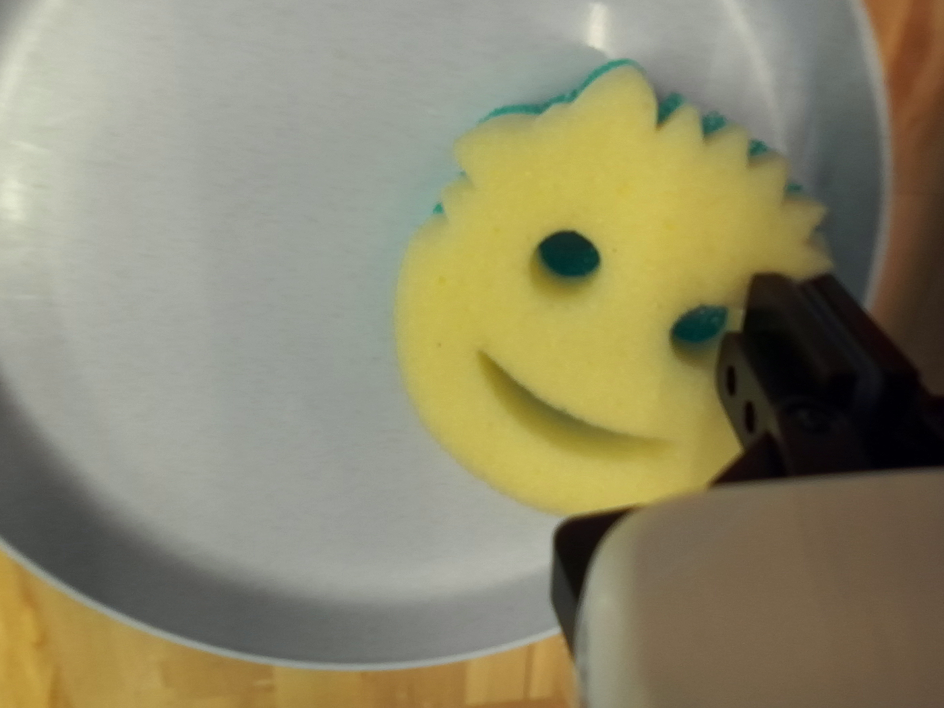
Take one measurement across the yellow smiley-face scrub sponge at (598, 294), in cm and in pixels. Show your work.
True span ~ 9.6 cm
Edges: (501, 492), (691, 106)
Apparent span = sqrt((691 - 501)**2 + (492 - 106)**2) = 430 px
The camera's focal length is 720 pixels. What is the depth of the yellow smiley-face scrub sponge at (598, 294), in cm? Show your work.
Depth = focal length * true span / apparent span = 720 * 9.6 / 430 = 16.1 cm
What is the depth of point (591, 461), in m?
0.168
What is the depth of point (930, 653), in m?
0.061
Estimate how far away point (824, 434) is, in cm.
10.7
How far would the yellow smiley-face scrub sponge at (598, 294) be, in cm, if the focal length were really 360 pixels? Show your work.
Depth = focal length * true span / apparent span = 360 * 9.6 / 430 = 8.0 cm
